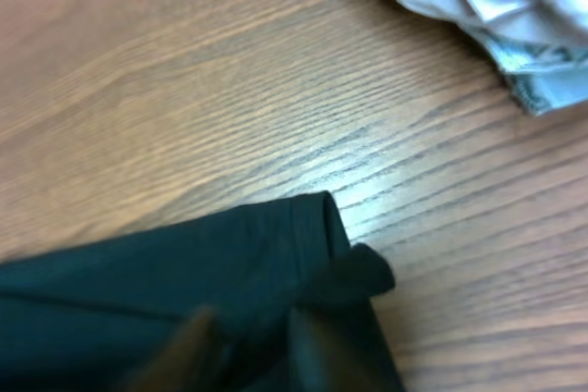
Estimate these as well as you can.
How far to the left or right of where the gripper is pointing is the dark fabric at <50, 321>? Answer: 14.1 cm to the left
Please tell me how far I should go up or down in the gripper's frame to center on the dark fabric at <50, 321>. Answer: 10.9 cm down
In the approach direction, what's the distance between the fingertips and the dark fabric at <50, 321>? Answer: 11.1 cm
